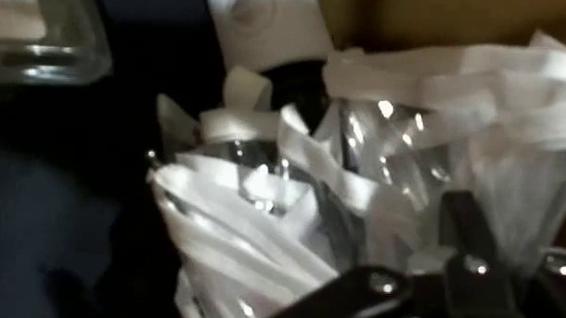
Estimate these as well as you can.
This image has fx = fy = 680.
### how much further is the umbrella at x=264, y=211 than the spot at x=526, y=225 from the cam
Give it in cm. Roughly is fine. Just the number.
3

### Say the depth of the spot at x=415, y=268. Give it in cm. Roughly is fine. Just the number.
15

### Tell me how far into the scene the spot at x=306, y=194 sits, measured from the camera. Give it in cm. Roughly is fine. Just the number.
18

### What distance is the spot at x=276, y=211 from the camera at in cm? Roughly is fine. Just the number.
18

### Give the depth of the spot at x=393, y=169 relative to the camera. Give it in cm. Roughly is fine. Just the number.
17

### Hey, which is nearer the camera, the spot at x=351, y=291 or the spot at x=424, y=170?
spot at x=351, y=291

